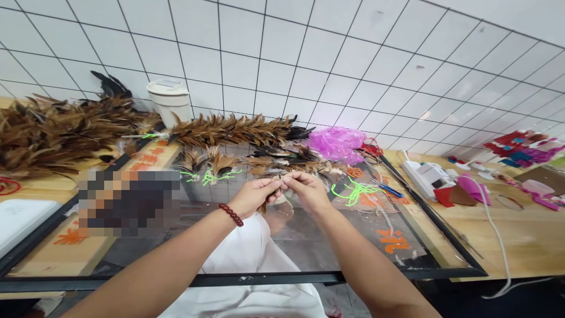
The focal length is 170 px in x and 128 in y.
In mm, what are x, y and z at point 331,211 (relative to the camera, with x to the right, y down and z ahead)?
(90, 127, 303)

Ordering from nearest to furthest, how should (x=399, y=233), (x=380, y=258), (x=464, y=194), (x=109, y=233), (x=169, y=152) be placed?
(x=380, y=258), (x=109, y=233), (x=399, y=233), (x=169, y=152), (x=464, y=194)

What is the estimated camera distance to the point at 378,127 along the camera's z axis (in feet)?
2.261

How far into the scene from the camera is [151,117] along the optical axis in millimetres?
561

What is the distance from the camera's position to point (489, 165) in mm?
813

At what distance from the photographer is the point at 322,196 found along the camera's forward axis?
31.5 cm

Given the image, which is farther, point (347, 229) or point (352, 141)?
point (352, 141)

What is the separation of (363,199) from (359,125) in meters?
0.389

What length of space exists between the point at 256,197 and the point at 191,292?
10.85 inches

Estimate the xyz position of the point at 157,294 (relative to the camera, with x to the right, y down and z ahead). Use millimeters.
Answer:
(-143, 204, 177)

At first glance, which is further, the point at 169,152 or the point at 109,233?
the point at 169,152

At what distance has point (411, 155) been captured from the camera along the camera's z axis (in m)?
0.799

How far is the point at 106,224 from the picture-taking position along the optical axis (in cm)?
28.4

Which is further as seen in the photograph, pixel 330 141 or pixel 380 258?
pixel 330 141

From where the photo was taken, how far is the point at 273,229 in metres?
0.991

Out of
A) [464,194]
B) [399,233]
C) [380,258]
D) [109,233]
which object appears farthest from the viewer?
[464,194]

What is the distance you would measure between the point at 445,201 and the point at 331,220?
0.456 metres

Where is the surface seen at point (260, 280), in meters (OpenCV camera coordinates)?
(-0.033, 0.245, 0.237)

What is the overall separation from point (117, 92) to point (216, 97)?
26.2 centimetres

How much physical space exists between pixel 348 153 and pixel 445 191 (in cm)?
31.5

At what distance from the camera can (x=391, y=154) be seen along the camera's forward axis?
0.773 metres

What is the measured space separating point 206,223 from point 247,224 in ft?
0.630

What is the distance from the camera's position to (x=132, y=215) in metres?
0.307
